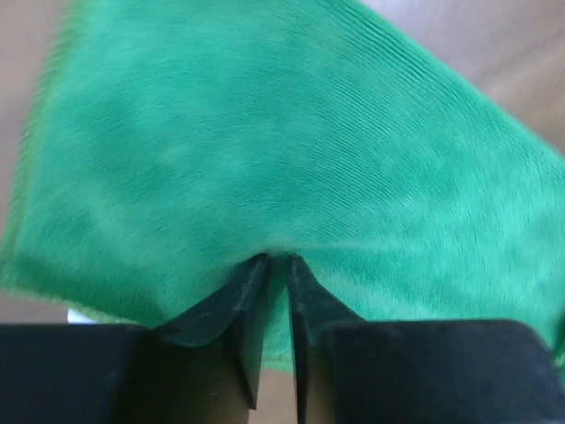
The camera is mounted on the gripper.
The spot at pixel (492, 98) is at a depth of 143 mm.
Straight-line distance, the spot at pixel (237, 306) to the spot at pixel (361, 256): 73 mm.
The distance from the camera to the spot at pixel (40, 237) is 131 mm.
